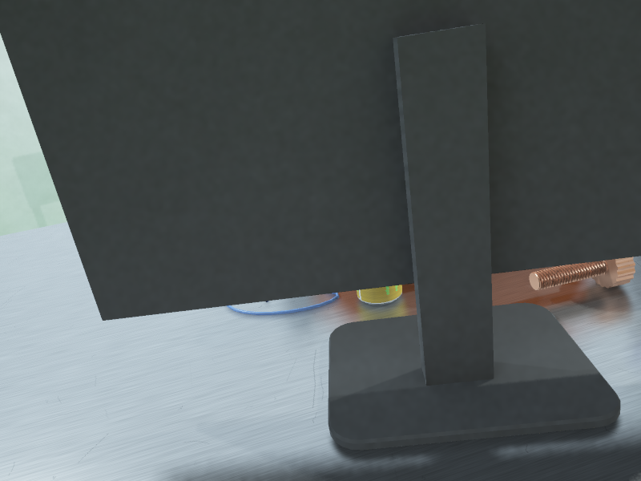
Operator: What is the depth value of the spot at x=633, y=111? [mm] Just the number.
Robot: 353
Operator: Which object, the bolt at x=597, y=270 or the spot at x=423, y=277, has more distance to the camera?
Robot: bolt at x=597, y=270
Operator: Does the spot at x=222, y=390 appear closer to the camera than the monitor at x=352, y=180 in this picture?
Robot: nope
